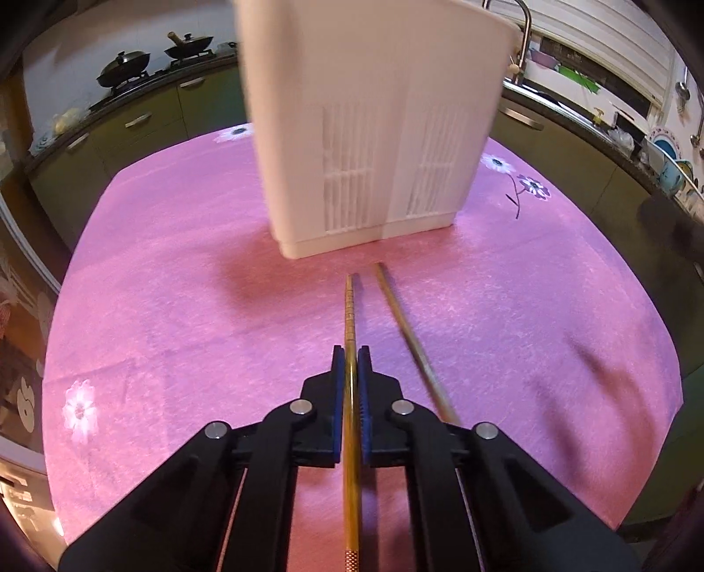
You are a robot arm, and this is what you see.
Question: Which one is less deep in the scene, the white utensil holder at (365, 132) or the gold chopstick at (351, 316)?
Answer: The white utensil holder, by the look of it.

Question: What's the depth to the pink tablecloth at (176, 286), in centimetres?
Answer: Approximately 15.5 cm.

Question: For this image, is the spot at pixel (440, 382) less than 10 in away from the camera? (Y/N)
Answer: Y

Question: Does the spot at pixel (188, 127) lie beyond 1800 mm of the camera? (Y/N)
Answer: N

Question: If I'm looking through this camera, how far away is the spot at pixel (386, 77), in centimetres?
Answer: 9.0 cm or so.

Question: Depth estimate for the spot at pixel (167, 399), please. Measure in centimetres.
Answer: Maybe 11.2 cm.

